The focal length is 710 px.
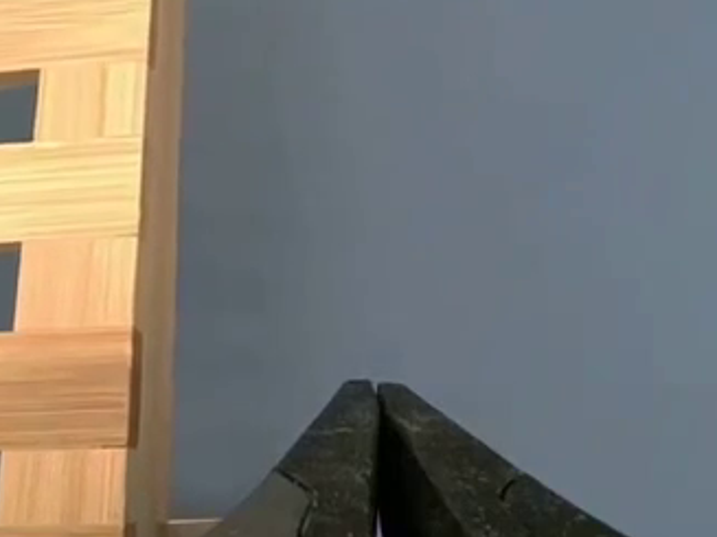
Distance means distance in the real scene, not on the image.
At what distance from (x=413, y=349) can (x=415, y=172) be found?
0.240ft

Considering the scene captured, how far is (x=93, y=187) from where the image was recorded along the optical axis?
0.102 m

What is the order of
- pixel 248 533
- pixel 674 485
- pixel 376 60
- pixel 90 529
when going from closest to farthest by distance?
pixel 248 533 → pixel 90 529 → pixel 674 485 → pixel 376 60

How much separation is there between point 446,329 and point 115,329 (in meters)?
0.188

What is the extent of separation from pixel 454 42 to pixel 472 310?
0.387 feet

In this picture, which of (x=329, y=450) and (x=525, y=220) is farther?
(x=525, y=220)

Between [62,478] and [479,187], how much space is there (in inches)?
8.87

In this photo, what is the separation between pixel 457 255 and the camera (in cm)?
28.0

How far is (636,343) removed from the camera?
0.890 feet

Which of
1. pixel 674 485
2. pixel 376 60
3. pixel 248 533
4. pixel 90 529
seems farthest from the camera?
pixel 376 60

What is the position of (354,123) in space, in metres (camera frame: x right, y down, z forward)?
(-0.002, -0.060, 0.299)

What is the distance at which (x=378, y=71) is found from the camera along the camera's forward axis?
12.06 inches

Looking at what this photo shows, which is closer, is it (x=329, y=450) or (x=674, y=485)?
(x=329, y=450)

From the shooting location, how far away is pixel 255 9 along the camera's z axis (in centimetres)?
31.8

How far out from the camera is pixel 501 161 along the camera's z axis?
293mm

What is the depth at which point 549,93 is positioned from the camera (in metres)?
0.302

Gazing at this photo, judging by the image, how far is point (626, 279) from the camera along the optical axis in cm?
27.8

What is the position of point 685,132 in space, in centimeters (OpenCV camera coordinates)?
(13.1, -5.5, 29.7)

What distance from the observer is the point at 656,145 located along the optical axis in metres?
0.295

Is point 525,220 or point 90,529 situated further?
point 525,220

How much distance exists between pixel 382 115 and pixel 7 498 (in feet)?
0.779

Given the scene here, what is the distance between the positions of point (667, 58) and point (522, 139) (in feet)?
0.238

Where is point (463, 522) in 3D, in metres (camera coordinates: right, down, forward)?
(0.009, 0.023, 0.063)
